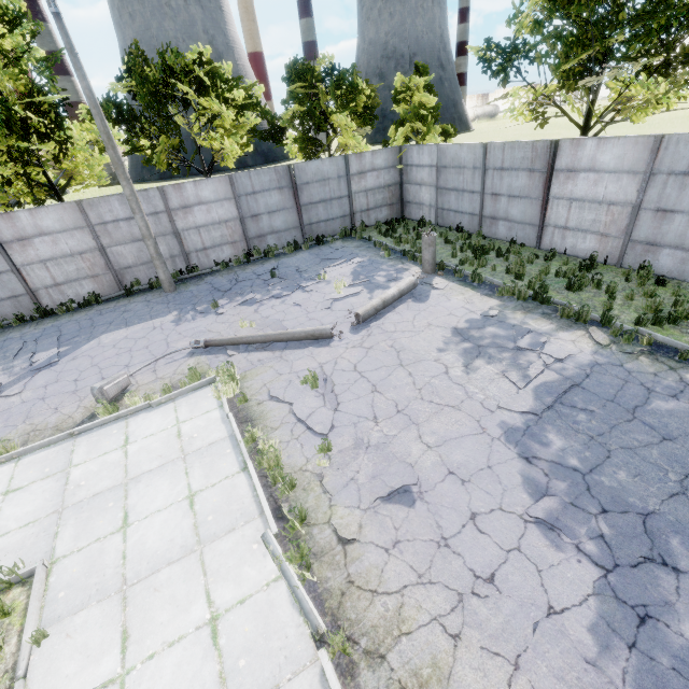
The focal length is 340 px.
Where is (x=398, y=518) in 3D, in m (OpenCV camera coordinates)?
(0.79, 2.54, 5.04)

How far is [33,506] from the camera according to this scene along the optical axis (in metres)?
5.96

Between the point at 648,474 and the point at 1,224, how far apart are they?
19.2 meters

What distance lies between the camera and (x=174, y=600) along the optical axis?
4.46 meters

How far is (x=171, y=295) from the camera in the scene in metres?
13.9

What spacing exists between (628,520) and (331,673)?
13.7 feet

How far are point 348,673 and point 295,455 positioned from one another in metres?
3.10

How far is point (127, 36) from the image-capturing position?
203 feet

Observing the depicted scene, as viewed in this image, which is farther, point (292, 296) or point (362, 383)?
point (292, 296)

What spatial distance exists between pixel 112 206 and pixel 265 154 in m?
66.9

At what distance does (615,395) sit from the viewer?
6.57 m

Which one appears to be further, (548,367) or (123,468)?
(548,367)

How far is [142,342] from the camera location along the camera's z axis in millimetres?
10672

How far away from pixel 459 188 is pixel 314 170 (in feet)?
22.5

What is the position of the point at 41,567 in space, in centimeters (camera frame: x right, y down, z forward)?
(-430, 317, 489)

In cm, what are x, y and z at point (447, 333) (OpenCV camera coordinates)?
(272, -30, 912)

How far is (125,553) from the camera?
199 inches

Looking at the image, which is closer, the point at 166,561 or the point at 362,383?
the point at 166,561

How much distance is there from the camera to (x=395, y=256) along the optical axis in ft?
47.5

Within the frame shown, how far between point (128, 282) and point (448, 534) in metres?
15.7

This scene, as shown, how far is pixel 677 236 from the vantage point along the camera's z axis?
32.0 ft

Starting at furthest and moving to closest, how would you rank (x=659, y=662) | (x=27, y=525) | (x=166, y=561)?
(x=27, y=525) > (x=166, y=561) > (x=659, y=662)

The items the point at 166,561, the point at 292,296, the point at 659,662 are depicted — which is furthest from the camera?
the point at 292,296
